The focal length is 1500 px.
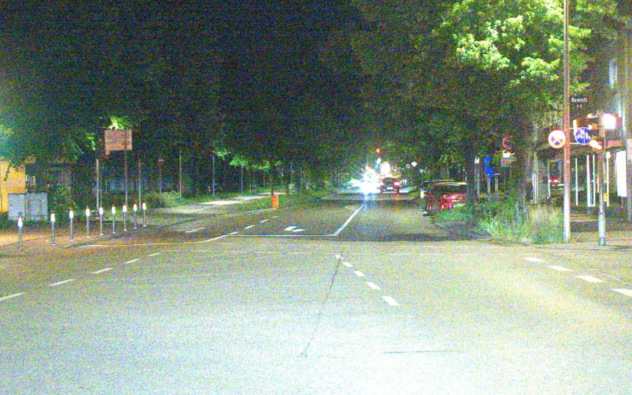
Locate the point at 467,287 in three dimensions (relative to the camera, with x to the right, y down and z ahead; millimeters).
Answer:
(2218, 1303, 21978)

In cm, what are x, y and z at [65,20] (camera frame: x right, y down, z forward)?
(-960, -672, 5760)

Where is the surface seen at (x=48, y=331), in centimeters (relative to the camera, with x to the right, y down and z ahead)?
(-262, 131, 1476)

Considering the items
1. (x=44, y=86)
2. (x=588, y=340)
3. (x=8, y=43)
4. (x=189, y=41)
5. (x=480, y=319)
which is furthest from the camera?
(x=189, y=41)

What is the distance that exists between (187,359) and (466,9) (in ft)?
89.5

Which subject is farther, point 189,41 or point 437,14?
point 189,41

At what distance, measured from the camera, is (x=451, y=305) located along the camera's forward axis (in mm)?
18679

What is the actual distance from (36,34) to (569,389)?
4953 cm

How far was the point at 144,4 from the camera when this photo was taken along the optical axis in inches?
2563

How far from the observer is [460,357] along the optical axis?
43.0 ft

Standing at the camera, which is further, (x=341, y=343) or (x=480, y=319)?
(x=480, y=319)

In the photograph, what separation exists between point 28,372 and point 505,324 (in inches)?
236

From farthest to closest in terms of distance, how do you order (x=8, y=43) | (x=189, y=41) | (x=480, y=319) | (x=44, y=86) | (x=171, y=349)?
(x=189, y=41), (x=8, y=43), (x=44, y=86), (x=480, y=319), (x=171, y=349)

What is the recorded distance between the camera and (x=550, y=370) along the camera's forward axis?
1229cm

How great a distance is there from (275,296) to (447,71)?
69.3 feet

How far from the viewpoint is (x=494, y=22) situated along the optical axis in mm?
38222

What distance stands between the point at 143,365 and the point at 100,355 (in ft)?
2.49

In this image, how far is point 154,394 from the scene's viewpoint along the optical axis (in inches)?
420

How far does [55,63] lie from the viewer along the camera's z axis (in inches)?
2320

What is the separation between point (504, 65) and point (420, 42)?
5.94 meters

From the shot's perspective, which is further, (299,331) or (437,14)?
(437,14)

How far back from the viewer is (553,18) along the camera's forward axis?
38.7m

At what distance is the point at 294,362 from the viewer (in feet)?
40.9
